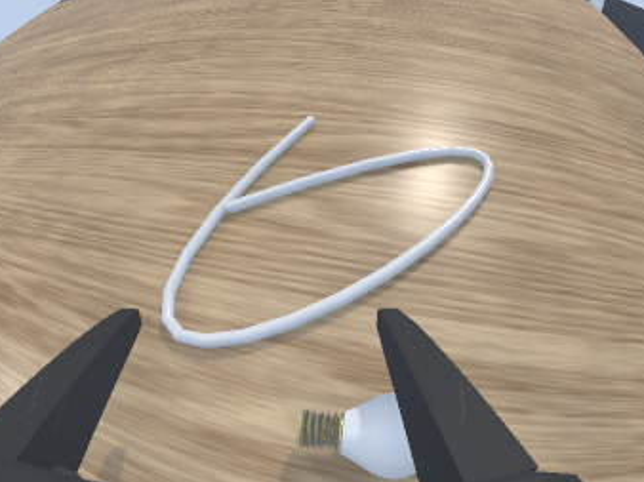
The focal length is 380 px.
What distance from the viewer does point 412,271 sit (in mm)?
142

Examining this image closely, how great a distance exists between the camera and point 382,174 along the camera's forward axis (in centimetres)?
17.4

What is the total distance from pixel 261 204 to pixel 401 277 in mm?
68

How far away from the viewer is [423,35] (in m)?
0.27

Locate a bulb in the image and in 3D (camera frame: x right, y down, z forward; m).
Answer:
[362, 437], at (0.011, 0.050, 0.088)

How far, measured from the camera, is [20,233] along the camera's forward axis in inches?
6.45

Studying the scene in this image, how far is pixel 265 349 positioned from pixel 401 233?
0.07 metres

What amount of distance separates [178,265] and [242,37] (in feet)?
0.76

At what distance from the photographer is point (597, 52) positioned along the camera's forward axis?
10.88 inches

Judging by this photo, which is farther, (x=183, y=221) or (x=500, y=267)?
(x=183, y=221)

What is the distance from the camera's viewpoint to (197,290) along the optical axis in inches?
5.52

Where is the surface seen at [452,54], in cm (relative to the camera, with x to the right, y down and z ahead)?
(10.0, -13.9, 25.2)

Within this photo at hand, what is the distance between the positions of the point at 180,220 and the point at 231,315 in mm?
56

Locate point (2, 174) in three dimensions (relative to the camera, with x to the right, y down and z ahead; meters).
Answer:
(-0.224, -0.048, 0.199)

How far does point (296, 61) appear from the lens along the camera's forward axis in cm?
24.8

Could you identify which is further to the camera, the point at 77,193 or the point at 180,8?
the point at 180,8

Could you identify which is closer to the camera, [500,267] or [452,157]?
[500,267]

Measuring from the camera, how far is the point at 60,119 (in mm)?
233
